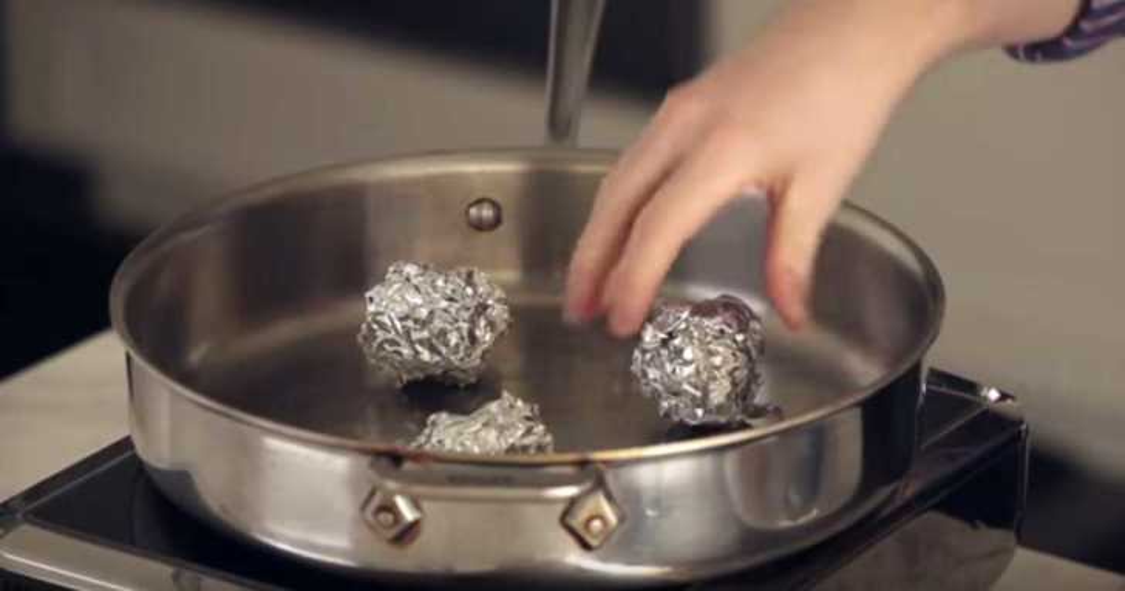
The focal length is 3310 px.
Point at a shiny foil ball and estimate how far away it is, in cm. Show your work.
Position in the image: (433, 324)
Edge pixels: (360, 331), (510, 314)
Apparent size = sqrt((510 - 360)^2 + (331 - 314)^2) = 151 px
Real size: about 5.7 cm
Distance = focal length * real size / apparent size = 3310 * 5.7 / 151 = 124.9 cm
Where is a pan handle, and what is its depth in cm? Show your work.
Position in the image: (489, 489)
Edge pixels: (371, 492), (612, 498)
Apparent size = sqrt((612 - 371)^2 + (498 - 492)^2) = 241 px
Real size: about 7.7 cm
Distance = focal length * real size / apparent size = 3310 * 7.7 / 241 = 105.8 cm
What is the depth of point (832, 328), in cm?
128.1
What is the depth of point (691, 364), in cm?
118.9
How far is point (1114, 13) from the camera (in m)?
1.20
